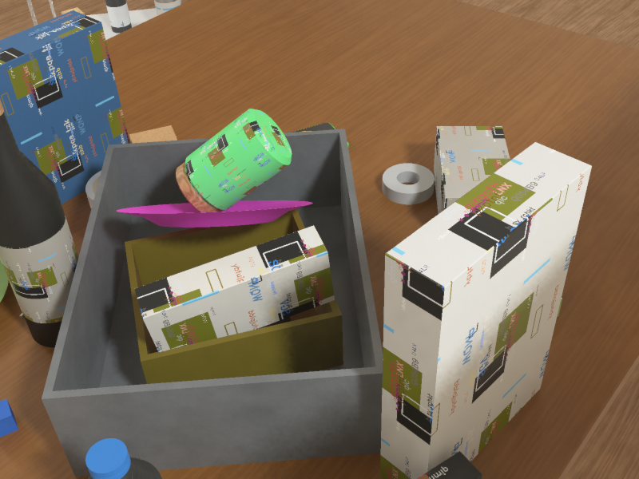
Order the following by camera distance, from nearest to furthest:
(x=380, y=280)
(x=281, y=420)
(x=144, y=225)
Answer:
1. (x=281, y=420)
2. (x=380, y=280)
3. (x=144, y=225)

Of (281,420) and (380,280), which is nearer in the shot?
(281,420)

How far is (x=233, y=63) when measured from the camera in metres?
1.38

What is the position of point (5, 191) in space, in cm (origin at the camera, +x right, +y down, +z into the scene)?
(-30.4, -4.6, 74.4)

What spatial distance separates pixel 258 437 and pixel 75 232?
453 mm

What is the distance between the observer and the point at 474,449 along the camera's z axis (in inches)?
28.77

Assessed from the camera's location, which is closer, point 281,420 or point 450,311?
point 450,311

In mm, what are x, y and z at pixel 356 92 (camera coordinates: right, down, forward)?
(62, -247, 1286)

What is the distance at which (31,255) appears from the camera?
78.4cm

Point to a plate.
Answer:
[215,217]

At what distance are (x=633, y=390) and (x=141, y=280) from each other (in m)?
1.28

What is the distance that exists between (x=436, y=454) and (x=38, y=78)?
673 millimetres

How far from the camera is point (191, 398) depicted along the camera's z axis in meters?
0.68

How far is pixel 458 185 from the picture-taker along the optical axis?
3.123 ft

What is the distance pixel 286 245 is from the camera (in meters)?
0.75

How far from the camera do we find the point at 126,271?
3.154ft

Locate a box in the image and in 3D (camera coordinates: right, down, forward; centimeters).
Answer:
(475, 310), at (11.7, 5.4, 57.7)

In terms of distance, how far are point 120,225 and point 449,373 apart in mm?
529

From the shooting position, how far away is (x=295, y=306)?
783 mm
